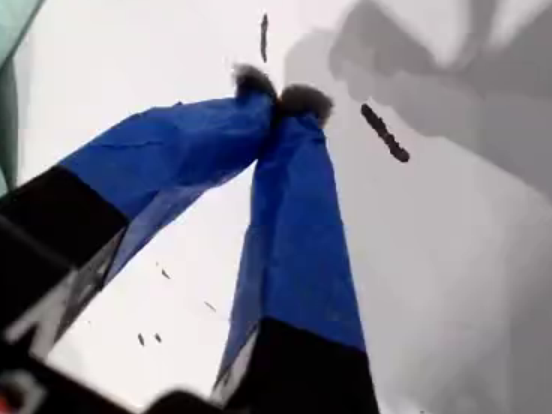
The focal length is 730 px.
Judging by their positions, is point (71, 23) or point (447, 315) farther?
point (71, 23)

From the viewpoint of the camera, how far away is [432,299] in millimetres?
159

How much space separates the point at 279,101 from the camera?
0.170 meters

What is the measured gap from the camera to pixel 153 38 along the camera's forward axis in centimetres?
19.5

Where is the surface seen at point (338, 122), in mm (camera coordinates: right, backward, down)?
(14, -161, -19)

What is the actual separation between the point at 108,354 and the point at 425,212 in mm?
152

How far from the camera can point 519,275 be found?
143 mm

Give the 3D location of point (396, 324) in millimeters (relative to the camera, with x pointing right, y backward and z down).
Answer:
(27, -168, 27)

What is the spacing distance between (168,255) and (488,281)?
105 millimetres

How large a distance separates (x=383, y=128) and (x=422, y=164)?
11mm

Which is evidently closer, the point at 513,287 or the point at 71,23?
the point at 513,287

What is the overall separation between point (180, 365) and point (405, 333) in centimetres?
9.3

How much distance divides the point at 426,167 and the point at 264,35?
0.049m

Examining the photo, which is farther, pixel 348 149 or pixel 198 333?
pixel 198 333

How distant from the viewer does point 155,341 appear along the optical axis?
0.793 ft

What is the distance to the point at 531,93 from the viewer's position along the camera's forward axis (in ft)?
0.426

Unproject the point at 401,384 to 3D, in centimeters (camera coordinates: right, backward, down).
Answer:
(2.9, -17.3, 4.1)

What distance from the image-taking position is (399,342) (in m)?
0.169

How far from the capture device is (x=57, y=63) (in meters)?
0.231

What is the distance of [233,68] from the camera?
0.178 metres

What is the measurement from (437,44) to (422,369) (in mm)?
73
